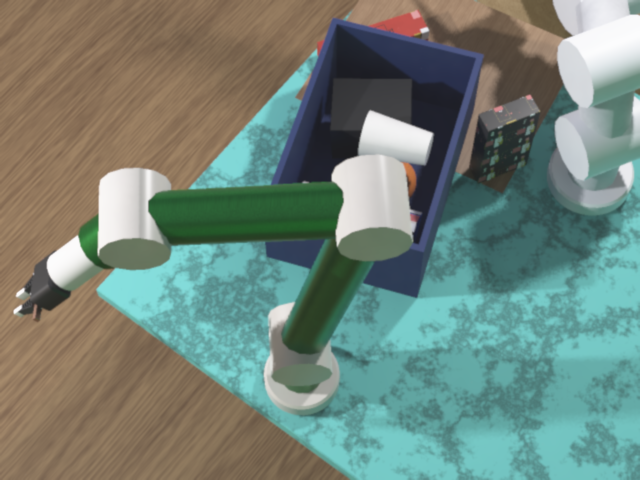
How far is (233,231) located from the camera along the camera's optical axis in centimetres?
158.4

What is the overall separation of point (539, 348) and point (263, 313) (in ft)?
1.47

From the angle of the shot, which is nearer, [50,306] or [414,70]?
[50,306]

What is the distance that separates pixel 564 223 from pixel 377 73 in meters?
0.41

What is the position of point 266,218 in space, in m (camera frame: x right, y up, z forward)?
(-0.064, 0.026, 1.569)

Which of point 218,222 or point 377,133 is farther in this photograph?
point 377,133

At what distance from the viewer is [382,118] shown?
2083mm

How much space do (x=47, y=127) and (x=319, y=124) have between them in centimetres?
116.2

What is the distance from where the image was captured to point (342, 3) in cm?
339.1

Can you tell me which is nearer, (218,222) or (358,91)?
(218,222)

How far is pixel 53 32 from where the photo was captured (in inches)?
132.16

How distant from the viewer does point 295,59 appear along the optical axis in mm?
3313

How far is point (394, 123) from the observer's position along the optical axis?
6.822ft

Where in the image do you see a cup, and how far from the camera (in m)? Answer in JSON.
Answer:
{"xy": [394, 139], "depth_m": 2.068}

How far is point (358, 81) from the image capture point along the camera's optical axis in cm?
220.4

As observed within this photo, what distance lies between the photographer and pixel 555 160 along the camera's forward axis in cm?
221.9

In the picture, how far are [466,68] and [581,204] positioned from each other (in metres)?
0.30

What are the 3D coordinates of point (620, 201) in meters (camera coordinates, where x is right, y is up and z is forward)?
(0.504, 0.065, 2.195)
